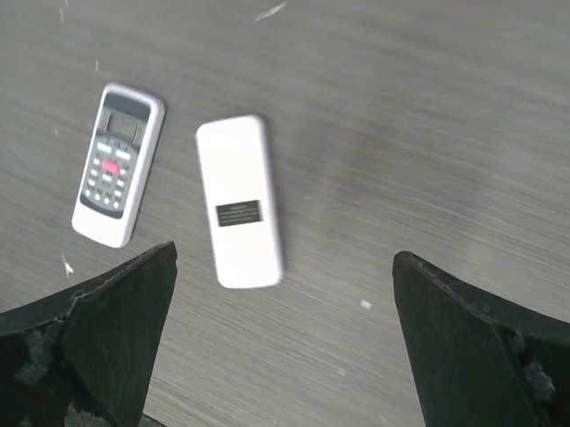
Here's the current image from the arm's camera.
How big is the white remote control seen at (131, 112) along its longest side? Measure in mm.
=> ~132 mm.
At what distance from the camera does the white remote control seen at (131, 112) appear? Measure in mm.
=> ~313 mm.
